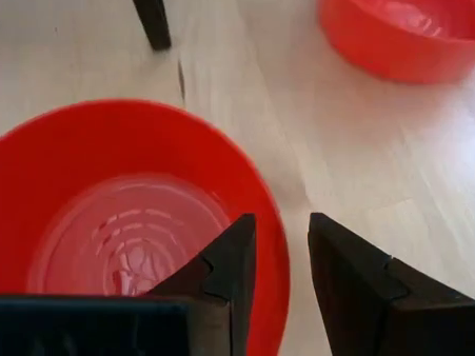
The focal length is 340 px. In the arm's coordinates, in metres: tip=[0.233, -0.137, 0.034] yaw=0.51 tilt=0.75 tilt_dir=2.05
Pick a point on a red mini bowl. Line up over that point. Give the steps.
Red mini bowl: at (101, 230)
Going straight down, the gripper lands at: (272, 230)
Gap right in the image ≈ -0.065 m
Gap up in the image ≈ 0.007 m
Image right, in the arm's axes = (cos(yaw), sin(yaw)) = (cos(0.51), sin(0.51)) = (0.873, 0.488)
Image up, in the arm's axes = (-sin(yaw), cos(yaw)) = (-0.488, 0.873)
Move = gap right × image right + gap up × image up = -0.065 × (0.873, 0.488) + 0.007 × (-0.488, 0.873) = (-0.060, -0.026) m
Goal = tip + move = (0.233, -0.137) + (-0.060, -0.026) = (0.173, -0.163) m
Distance to move = √((-0.060)² + (-0.026)²) = 0.065 m
Lined up before moving (within 0.02 m)? 0.065 ≥ 0.02, so no
